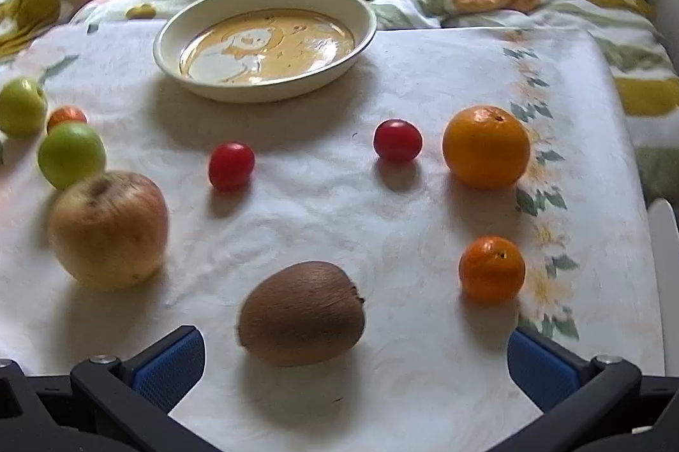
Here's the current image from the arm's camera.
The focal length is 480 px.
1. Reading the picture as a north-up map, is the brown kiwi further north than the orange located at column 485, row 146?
no
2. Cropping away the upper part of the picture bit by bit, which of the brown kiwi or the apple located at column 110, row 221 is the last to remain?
the brown kiwi
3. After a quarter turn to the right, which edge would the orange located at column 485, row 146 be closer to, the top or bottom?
bottom
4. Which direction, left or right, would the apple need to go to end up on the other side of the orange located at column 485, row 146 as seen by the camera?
right
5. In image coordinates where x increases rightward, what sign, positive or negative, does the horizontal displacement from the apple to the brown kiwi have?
positive
